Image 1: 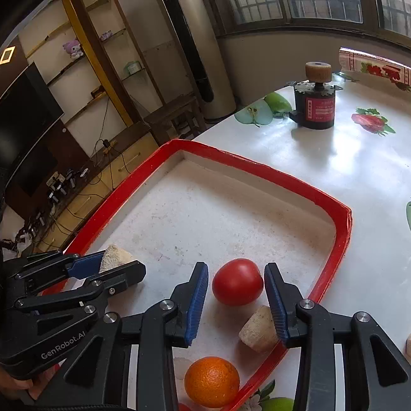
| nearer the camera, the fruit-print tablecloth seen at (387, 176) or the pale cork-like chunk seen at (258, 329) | the pale cork-like chunk |
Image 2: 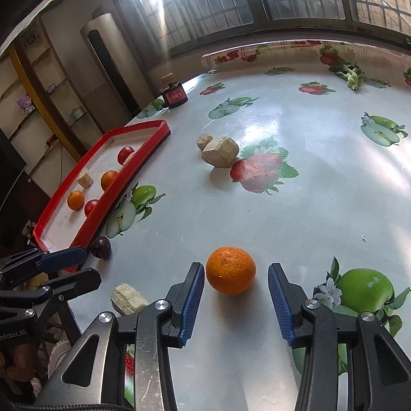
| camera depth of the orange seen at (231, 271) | 12.0 centimetres |
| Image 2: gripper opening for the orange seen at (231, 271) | 3.4 centimetres |
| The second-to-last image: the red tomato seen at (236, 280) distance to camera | 11.6 centimetres |
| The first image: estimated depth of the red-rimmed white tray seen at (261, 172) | 16.7 centimetres |
